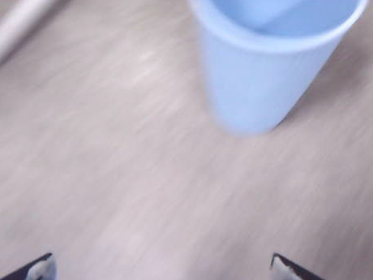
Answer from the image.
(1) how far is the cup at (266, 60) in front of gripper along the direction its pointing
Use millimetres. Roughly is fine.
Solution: 66
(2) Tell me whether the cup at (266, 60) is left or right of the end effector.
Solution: right
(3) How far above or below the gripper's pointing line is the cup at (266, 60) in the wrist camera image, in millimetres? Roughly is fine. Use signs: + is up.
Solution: +68
